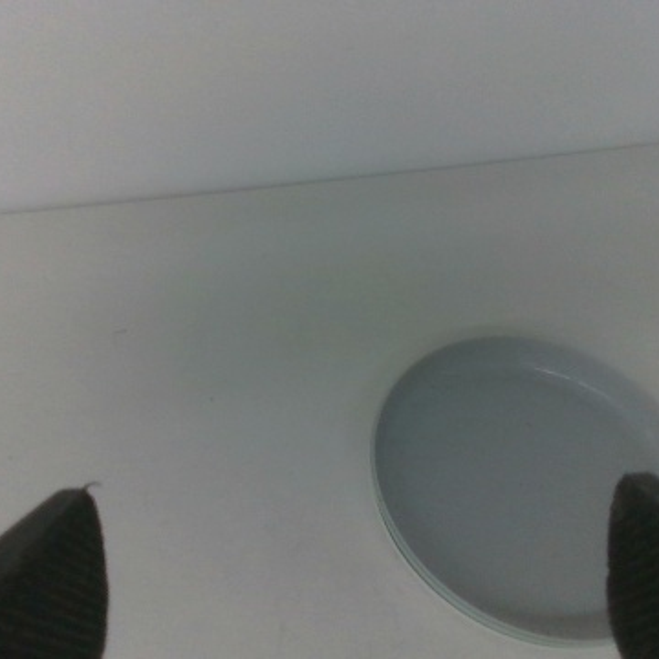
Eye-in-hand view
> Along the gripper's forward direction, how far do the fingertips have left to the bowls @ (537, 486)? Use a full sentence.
Only counting the approach direction, the bowls @ (537, 486) is forward of the fingertip plane by 12.5 inches.
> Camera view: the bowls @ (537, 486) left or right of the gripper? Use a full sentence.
In this image, the bowls @ (537, 486) sits on the gripper's right.
